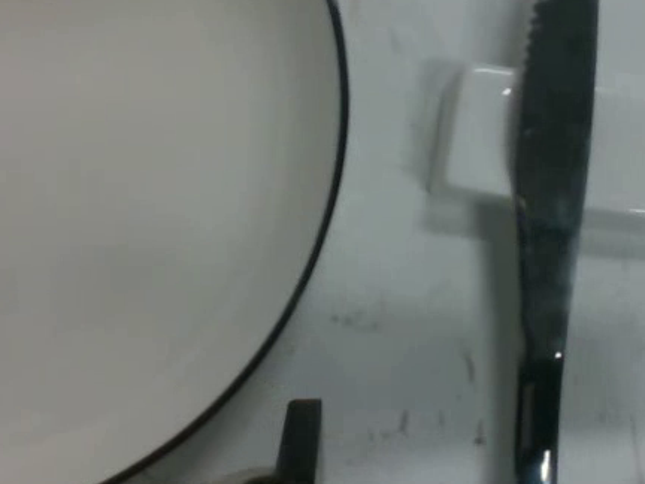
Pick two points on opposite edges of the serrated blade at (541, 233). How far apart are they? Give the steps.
Physical span ≈ 1.3 cm
Edges: (518, 232), (578, 237)
Span in pixels = √((578 − 518)² + (237 − 232)²) = 60 px
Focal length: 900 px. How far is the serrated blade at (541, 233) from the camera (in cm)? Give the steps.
Distance from the camera = focal length × physical span / span in pixels = 900 × 1.3 / 60 = 19.5 cm
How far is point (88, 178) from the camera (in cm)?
21.0
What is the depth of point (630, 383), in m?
0.217
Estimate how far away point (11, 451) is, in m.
0.200
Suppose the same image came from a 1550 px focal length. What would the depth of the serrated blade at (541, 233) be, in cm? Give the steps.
Distance from the camera = focal length × physical span / span in pixels = 1550 × 1.3 / 60 = 33.6 cm
